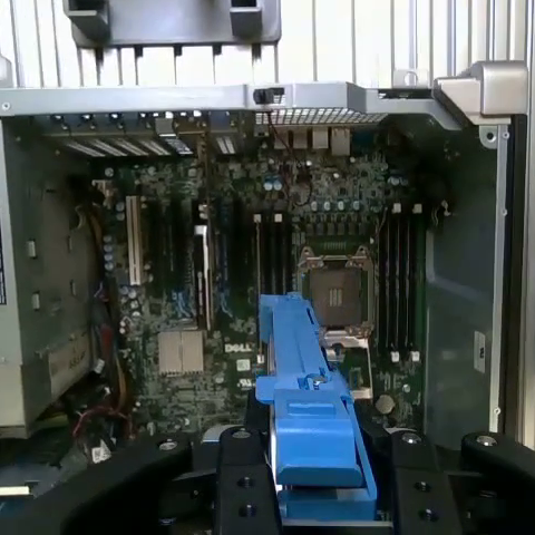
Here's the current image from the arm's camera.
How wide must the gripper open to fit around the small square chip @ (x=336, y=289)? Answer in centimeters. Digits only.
5.0
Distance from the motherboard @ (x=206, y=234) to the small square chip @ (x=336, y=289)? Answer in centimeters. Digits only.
15.2
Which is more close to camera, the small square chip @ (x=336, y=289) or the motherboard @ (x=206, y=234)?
motherboard
